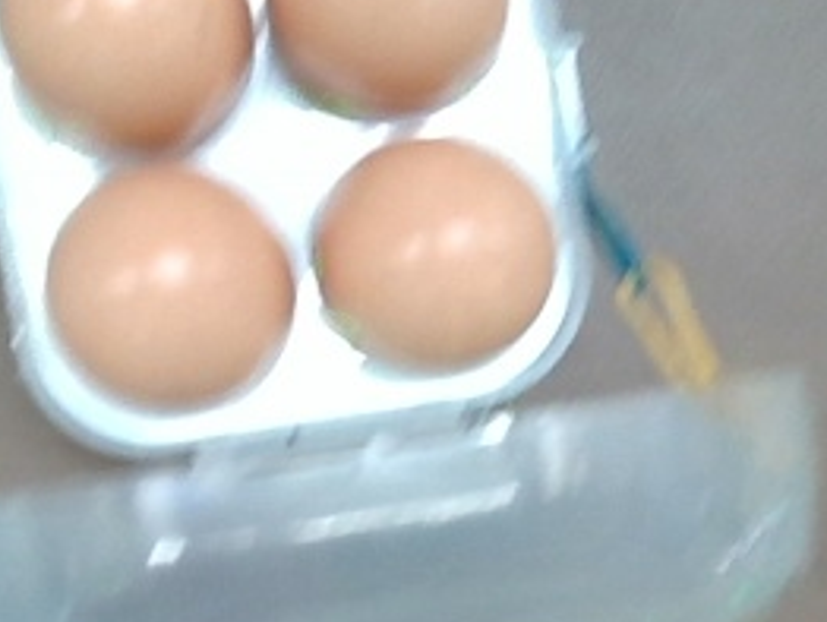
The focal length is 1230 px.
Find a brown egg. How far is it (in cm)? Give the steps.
Position in the image: (172, 288)
Opposite edges: (82, 204), (254, 376)
Apparent span = √((254 − 82)² + (376 − 204)²) = 243 px
Actual span ≈ 3.8 cm
Depth = focal length × actual span / apparent span = 1230 × 3.8 / 243 = 19.2 cm
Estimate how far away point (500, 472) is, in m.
0.170
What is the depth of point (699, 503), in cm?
16.3
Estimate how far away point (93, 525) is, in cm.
17.1
